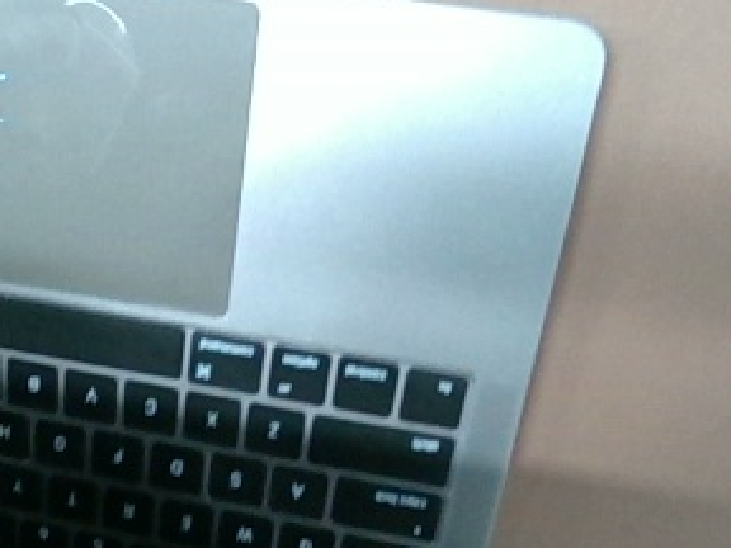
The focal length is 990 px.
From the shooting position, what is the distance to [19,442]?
0.293 meters

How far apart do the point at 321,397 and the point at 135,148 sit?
8.7 cm

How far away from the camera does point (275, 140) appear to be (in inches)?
10.43

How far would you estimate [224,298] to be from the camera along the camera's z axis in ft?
0.906

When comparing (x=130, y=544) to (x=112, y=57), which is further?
(x=130, y=544)

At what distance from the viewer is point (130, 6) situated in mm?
260

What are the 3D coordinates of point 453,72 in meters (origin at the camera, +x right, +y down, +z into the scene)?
(0.020, -0.049, 0.257)

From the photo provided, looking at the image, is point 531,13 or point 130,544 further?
point 130,544

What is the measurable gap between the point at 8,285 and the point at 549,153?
0.155m

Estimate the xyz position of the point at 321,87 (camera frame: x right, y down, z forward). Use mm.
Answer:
(-12, -47, 260)

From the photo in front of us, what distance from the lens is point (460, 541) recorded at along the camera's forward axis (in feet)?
0.947

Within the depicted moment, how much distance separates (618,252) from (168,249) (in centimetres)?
12.0

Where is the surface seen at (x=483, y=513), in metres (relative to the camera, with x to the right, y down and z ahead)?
(0.034, 0.069, 0.286)

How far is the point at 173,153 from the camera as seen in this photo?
0.268 m

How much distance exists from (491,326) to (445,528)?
63 mm

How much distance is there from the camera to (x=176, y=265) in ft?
0.902

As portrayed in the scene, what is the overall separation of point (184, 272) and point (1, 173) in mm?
60

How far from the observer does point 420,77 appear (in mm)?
258

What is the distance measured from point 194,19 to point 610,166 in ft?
0.369

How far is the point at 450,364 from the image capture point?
0.275m

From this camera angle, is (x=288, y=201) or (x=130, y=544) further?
(x=130, y=544)
